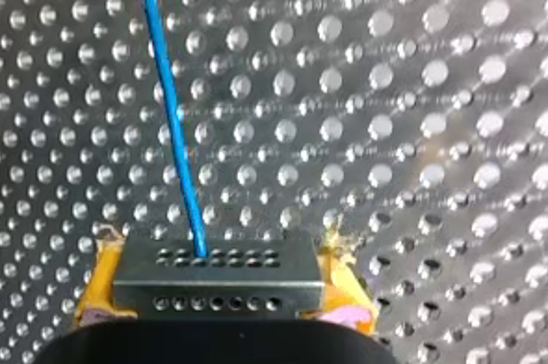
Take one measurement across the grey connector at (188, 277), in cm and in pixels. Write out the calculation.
Physical span ≈ 4.1 cm
Opposite edges: (112, 279), (320, 274)
Span in the image = √((320 − 112)² + (279 − 274)²) = 208 px
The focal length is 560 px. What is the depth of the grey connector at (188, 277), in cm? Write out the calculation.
Distance = focal length × physical span / span in the image = 560 × 4.1 / 208 = 11.0 cm
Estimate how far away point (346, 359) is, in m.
0.08
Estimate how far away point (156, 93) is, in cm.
26.5
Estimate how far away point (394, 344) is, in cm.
25.3
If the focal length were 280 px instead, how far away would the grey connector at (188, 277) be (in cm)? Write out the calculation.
Distance = focal length × physical span / span in the image = 280 × 4.1 / 208 = 5.5 cm
